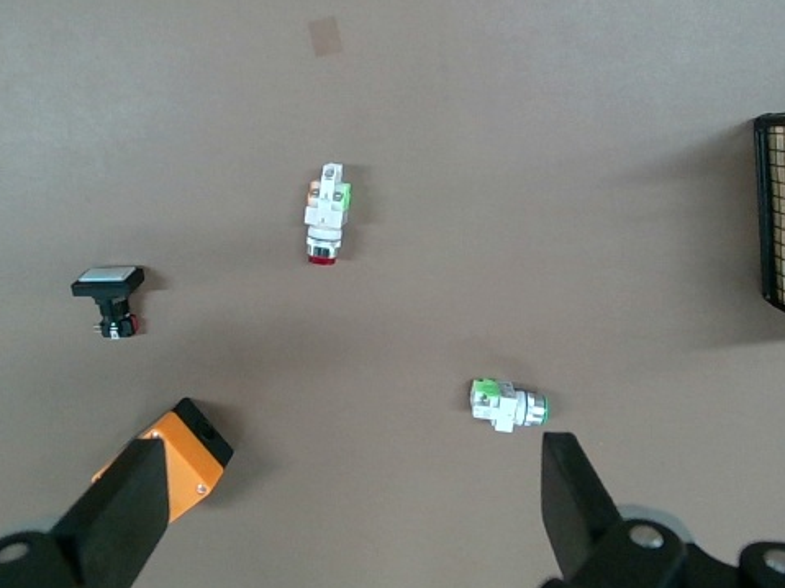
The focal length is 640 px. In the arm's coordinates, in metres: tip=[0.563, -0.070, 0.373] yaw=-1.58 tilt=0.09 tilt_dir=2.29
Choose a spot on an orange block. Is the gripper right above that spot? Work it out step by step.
Orange block: pixel (181, 459)
Spot straight below the gripper: (417, 216)
Gap right in the picture ≈ -0.194 m
Gap up in the picture ≈ -0.190 m
Picture right, in the arm's axes = (cos(yaw), sin(yaw)) = (cos(-1.58), sin(-1.58)) = (-0.009, -1.000)
Picture up, in the arm's axes = (-sin(yaw), cos(yaw)) = (1.000, -0.009)
Move = gap right * picture right + gap up * picture up = -0.194 * (-0.009, -1.000) + (-0.190) * (1.000, -0.009) = (-0.188, 0.196) m
Target = tip + move = (0.563, -0.070) + (-0.188, 0.196) = (0.375, 0.126) m
Length of the move = sqrt((-0.188)^2 + 0.196^2) = 0.272 m
Lined up (within 0.02 m)? 0.272 >= 0.02, so no
